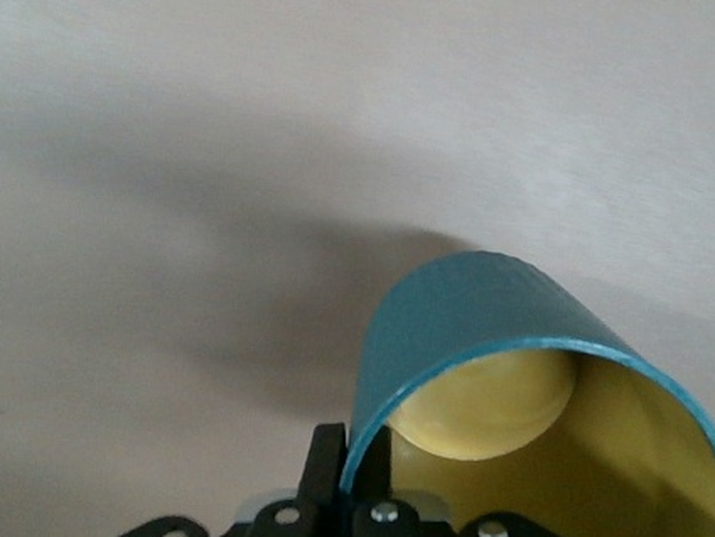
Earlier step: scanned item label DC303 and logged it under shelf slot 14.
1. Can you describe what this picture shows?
A blue cup with a yellow inside is tipped towards the camera above a plain pale surface, with black gripper parts at the bottom edge.
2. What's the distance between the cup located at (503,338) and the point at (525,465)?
about 10.4cm
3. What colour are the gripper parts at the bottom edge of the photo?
Black
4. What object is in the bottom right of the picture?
A cup
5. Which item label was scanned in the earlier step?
The item label scanned was DC303.
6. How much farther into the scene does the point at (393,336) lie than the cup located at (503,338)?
about 3.6cm
